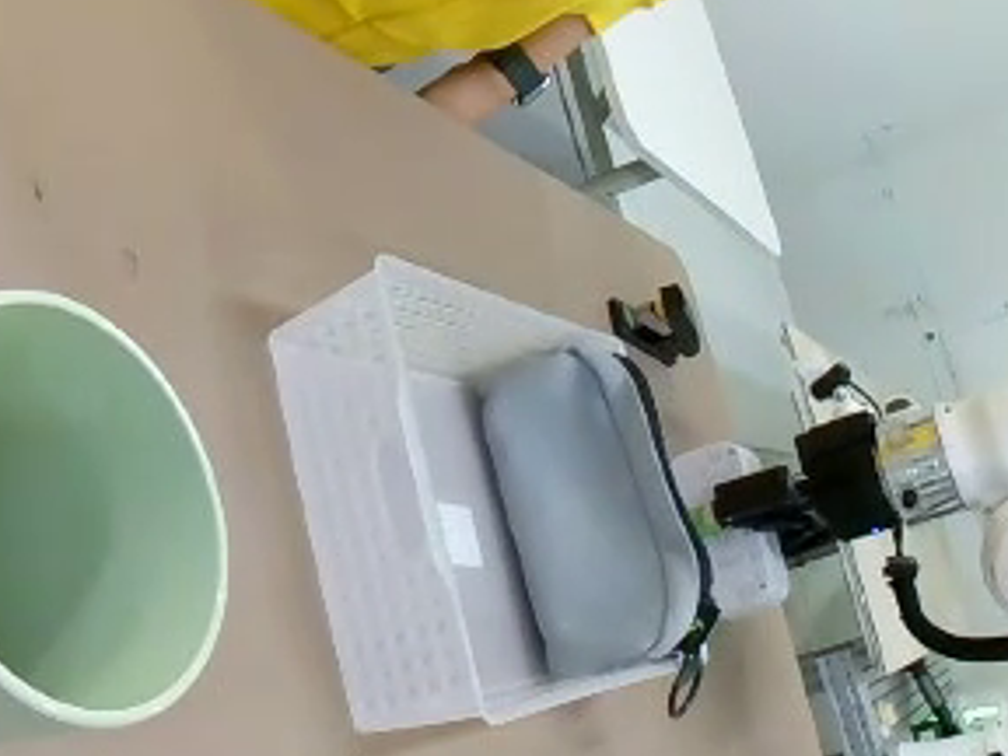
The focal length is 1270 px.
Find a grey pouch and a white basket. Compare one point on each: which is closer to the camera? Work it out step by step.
Grey pouch: pixel (614, 561), depth ≈ 68.3 cm
White basket: pixel (383, 365), depth ≈ 54.6 cm
Compare the depths: 54.6 < 68.3
Closer: white basket
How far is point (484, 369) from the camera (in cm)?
73.6
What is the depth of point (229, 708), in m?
0.477
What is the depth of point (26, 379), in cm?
26.1
